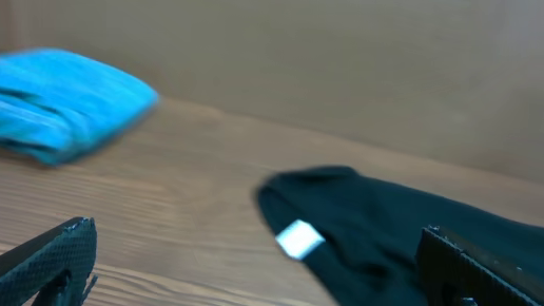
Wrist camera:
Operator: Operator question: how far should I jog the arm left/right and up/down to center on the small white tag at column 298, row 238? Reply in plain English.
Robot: Just 0.043 meters right and 0.216 meters down.
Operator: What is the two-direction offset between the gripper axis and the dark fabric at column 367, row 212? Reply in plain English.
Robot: Move 0.134 meters right and 0.222 meters down.
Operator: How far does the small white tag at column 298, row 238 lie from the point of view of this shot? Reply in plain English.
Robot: Depth: 0.379 meters.
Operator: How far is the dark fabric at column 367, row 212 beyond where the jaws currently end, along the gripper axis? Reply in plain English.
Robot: 0.259 meters.
